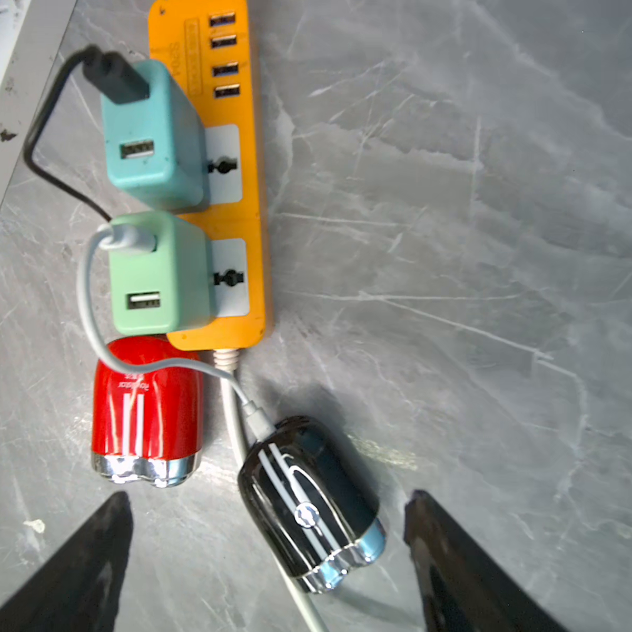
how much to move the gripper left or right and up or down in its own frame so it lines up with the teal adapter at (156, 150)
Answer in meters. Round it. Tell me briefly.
It's 0.04 meters to the left and 0.08 meters up.
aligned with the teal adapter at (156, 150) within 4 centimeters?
no
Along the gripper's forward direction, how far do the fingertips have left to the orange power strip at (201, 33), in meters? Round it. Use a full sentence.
The axial distance from the jaws to the orange power strip at (201, 33) is 0.14 meters.
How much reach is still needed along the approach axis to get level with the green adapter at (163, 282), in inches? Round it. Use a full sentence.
In the gripper's forward direction, the gap from the tips to the green adapter at (163, 282) measures 2 inches.
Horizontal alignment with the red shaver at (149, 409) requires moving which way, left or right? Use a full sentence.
For alignment with the red shaver at (149, 409), the direction of travel is left.
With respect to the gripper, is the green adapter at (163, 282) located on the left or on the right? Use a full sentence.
To reach the green adapter at (163, 282), the hand has to go left.
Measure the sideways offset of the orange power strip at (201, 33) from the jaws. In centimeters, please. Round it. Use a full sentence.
The left/right displacement of the orange power strip at (201, 33) relative to the tool tip is 3 centimeters to the left.
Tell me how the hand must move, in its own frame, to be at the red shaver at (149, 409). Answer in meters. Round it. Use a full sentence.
You'd move 0.06 meters to the left, 0.03 meters down and 0.07 meters forward.
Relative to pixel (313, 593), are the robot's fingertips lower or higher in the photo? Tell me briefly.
The robot's fingertips are higher in the photo.
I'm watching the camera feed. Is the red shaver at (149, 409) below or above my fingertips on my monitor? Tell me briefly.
The red shaver at (149, 409) appears above the fingertips in the frame.
